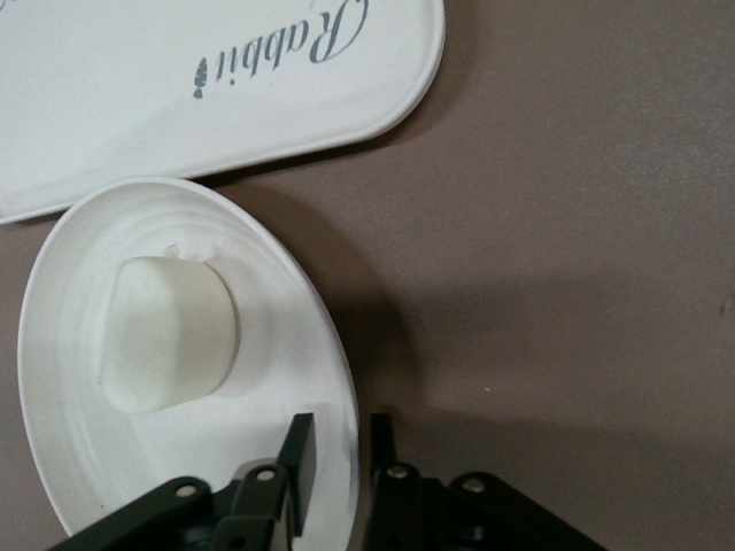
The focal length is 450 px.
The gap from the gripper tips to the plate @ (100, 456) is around 15.1 cm.
